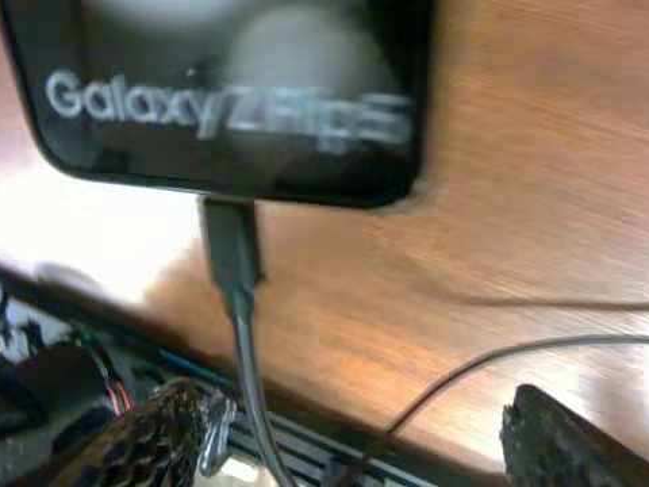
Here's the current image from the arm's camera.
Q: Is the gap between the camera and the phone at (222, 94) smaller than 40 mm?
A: Nope.
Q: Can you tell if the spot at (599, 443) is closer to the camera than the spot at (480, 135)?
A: Yep.
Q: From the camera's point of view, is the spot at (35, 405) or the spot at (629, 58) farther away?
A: The spot at (35, 405).
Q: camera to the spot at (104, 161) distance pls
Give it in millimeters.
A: Approx. 75 mm.
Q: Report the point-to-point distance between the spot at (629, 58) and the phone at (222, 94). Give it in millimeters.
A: Approx. 229 mm.
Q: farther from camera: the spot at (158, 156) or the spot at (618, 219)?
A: The spot at (618, 219).
